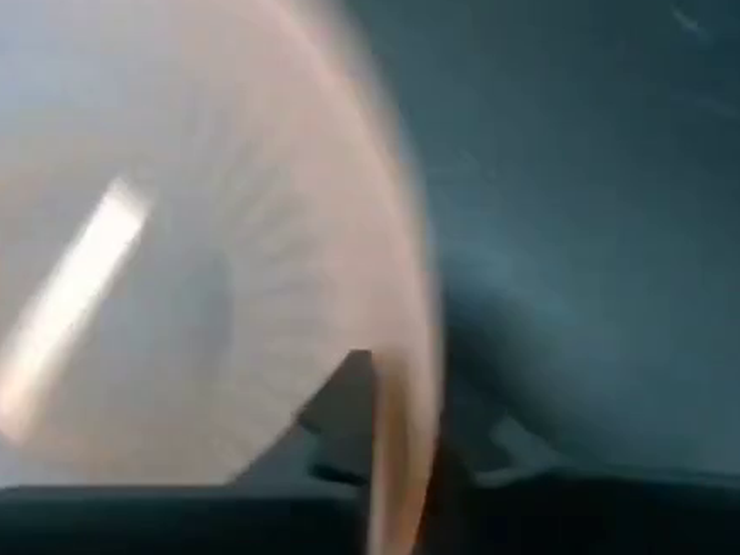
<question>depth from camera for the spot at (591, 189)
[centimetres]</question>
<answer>Approximately 16.5 centimetres.</answer>
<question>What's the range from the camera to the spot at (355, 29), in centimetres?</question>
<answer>The camera is 18.9 centimetres from the spot at (355, 29).</answer>
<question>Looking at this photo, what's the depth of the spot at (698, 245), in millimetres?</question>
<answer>About 157 millimetres.</answer>
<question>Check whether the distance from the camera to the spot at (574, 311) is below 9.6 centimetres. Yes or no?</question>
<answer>no</answer>
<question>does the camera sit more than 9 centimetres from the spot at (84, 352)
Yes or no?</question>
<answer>yes</answer>
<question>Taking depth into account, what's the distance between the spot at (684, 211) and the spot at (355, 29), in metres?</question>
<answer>My estimate is 0.117 metres.</answer>
